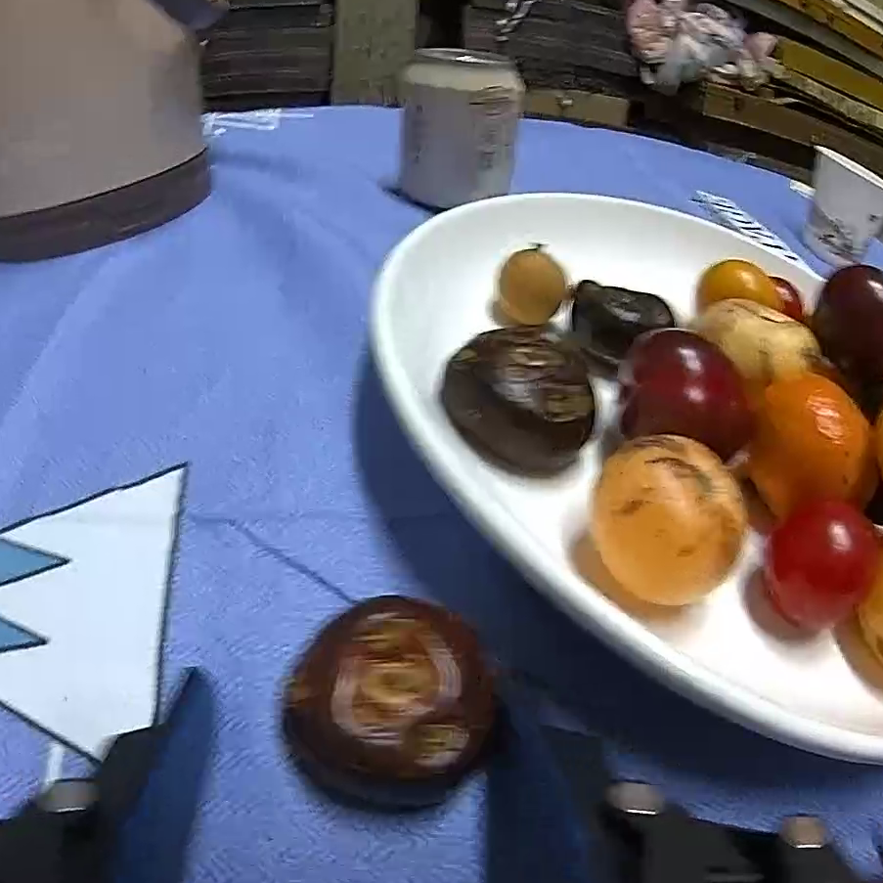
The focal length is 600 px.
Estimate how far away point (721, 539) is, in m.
0.11
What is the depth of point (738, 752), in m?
0.11
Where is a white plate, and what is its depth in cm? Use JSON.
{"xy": [719, 649], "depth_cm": 12.1}
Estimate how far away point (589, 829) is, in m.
0.07
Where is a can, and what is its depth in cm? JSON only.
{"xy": [463, 98], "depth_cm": 23.8}
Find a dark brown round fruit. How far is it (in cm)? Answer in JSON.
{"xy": [387, 702], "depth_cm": 10.4}
